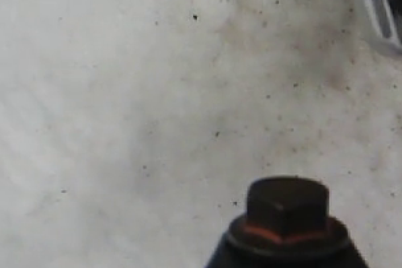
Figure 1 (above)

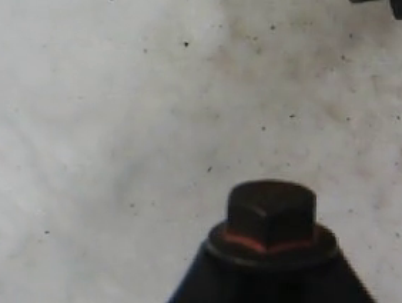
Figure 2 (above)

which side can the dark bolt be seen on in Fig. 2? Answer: right
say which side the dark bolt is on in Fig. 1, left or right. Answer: right
